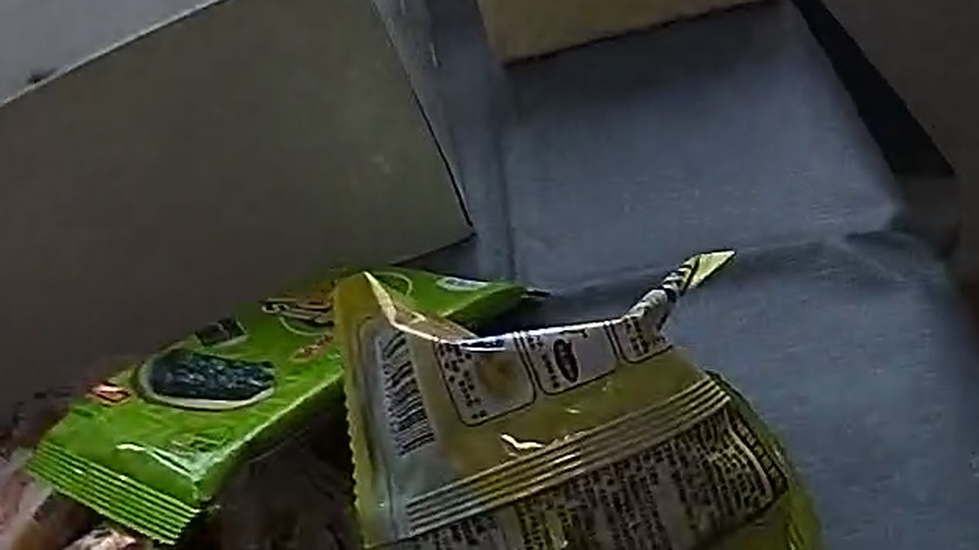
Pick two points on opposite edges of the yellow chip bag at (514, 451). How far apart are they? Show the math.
True span ≈ 8.8 cm
Edge pixels: (357, 504), (722, 383)
Span in the image = sqrt((722 - 357)^2 + (504 - 383)^2) = 385 px
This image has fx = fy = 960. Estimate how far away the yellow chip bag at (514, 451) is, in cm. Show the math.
Depth = focal length * true span / span in the image = 960 * 8.8 / 385 = 21.9 cm
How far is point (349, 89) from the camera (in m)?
0.30
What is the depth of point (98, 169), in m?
0.30
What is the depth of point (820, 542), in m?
0.22
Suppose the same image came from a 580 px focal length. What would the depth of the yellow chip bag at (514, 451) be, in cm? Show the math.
Depth = focal length * true span / span in the image = 580 * 8.8 / 385 = 13.3 cm
